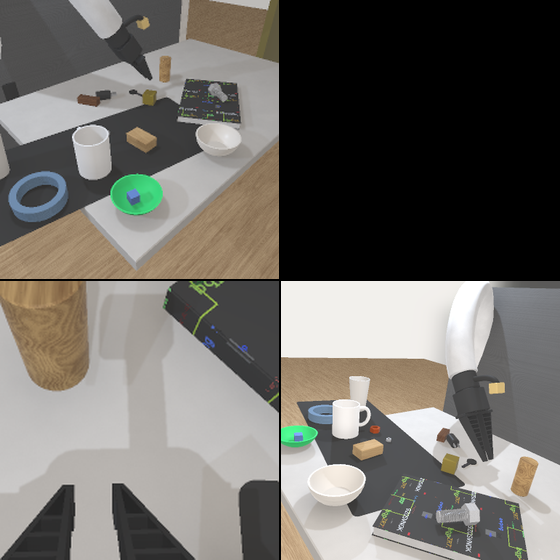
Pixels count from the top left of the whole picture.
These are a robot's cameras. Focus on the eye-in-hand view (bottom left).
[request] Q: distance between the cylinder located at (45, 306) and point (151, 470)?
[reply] 10.3 centimeters
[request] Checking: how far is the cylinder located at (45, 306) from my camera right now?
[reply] 13.4 centimeters
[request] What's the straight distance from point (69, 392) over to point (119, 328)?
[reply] 5.2 centimeters
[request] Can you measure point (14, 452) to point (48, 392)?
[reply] 3.9 centimeters
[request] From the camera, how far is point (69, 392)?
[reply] 20.7 centimeters
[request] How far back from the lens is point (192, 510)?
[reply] 19.3 centimeters
